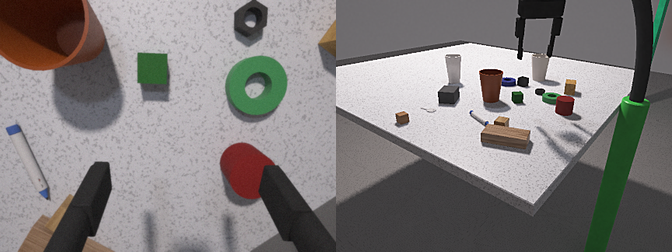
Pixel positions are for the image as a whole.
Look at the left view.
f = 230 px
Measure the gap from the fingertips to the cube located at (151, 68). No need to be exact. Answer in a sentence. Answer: Right now, the cube located at (151, 68) is 150 mm from the gripper tips.
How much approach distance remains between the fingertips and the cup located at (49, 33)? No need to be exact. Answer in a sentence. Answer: Projected onto the approach axis, the distance from the fingertips to the cup located at (49, 33) comes to 161 mm.
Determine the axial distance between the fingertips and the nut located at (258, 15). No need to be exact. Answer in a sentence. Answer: The forward distance from the fingertips along the gripper's axis to the nut located at (258, 15) is 184 mm.
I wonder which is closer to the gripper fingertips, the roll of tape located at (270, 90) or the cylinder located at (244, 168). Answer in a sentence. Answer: Given the roll of tape located at (270, 90) and the cylinder located at (244, 168), the closer one to the gripper is the cylinder.
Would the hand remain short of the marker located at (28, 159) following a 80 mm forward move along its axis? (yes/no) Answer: Yes.
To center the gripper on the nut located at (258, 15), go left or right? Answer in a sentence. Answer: The lateral correction needed for the nut located at (258, 15) is to the right.
